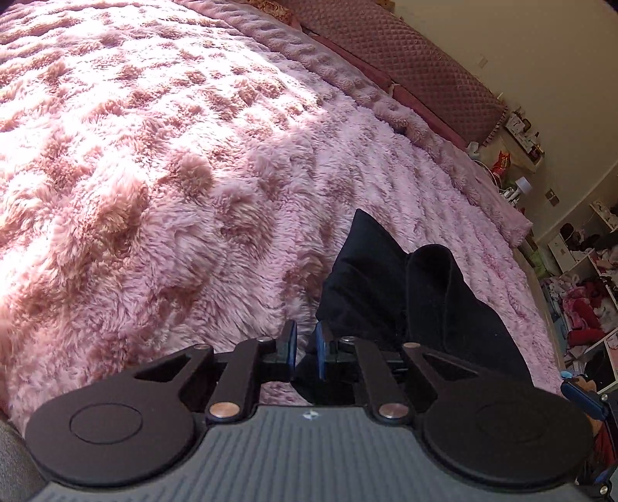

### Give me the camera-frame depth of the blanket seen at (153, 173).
approx. 20.3 centimeters

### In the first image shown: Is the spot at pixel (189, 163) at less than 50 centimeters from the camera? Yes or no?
yes

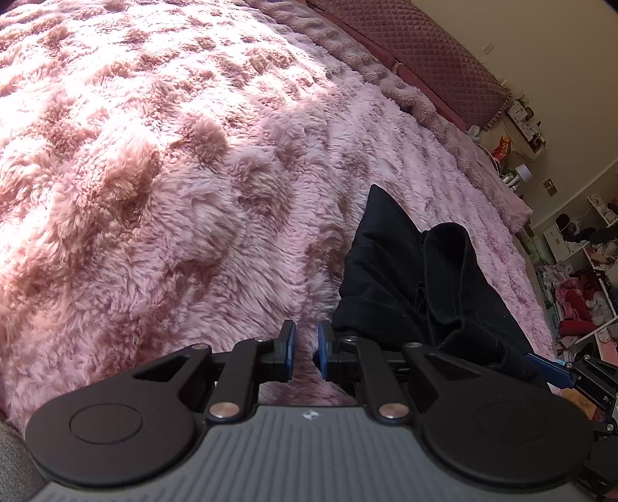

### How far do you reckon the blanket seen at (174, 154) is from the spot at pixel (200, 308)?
approx. 11.4 centimeters

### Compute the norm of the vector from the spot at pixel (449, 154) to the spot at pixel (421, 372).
approx. 75.8 centimeters

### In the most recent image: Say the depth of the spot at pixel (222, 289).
approx. 15.1 centimeters

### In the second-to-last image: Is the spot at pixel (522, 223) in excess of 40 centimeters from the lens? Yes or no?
yes

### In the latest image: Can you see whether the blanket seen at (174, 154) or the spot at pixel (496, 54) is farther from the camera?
the spot at pixel (496, 54)

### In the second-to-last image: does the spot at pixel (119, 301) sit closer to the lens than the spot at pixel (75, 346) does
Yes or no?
no

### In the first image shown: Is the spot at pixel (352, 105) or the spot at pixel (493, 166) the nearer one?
the spot at pixel (352, 105)

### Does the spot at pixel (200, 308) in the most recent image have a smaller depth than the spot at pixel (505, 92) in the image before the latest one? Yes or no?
yes

